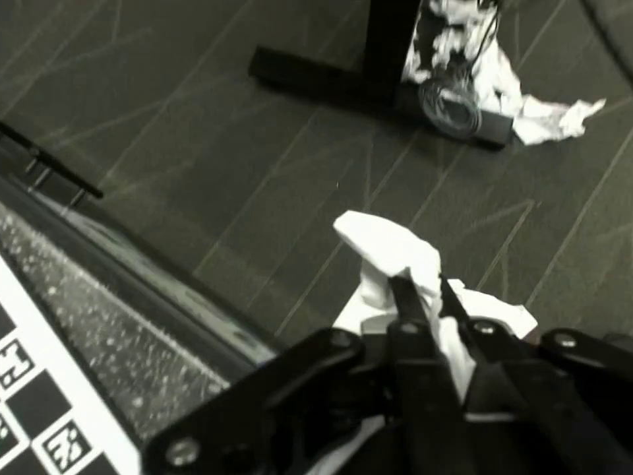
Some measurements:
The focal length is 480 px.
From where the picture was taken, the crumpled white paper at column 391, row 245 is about 17 centimeters away.
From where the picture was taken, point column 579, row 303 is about 107 centimeters away.
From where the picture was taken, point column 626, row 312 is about 106 centimeters away.
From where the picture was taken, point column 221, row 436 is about 9 centimeters away.
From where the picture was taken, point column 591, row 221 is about 111 centimeters away.
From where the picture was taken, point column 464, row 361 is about 12 centimeters away.
